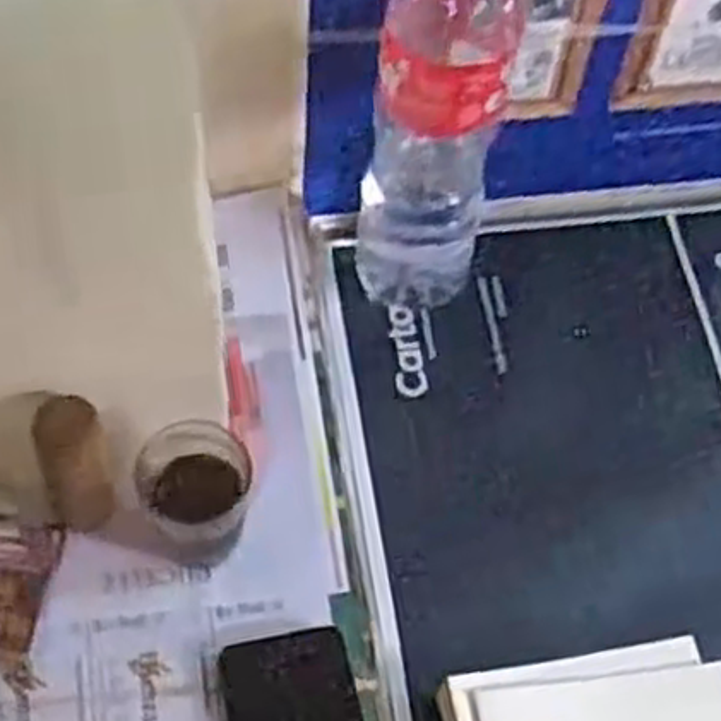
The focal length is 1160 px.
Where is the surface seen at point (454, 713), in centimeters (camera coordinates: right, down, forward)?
(5.8, 21.8, 70.6)

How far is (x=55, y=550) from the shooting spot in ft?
2.402

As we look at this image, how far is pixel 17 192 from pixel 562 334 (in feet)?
1.407

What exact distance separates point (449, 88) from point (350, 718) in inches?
15.39

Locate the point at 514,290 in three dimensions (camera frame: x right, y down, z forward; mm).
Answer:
(121, -54, 943)

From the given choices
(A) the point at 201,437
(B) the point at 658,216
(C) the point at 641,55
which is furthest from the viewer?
(B) the point at 658,216

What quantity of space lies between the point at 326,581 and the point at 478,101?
12.38 inches

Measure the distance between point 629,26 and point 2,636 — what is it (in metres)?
0.596

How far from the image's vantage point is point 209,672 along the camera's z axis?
2.307 feet

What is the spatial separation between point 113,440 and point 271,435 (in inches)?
5.35

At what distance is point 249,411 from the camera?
0.812m

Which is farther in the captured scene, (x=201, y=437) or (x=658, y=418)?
(x=658, y=418)

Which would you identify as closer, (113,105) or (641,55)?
(113,105)

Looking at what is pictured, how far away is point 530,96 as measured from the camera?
890 mm

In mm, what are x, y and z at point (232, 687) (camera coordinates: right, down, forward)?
(-79, 202, 699)

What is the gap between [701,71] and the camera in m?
0.898

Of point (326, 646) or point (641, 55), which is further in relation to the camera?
point (641, 55)

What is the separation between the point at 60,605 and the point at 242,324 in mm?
246

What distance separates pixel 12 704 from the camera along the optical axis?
2.238 ft

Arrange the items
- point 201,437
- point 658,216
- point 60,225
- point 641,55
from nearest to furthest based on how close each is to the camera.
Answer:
point 201,437, point 60,225, point 641,55, point 658,216

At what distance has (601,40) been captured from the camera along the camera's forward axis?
0.875 meters

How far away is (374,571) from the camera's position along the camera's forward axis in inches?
30.67

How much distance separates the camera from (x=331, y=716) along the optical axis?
0.689 m
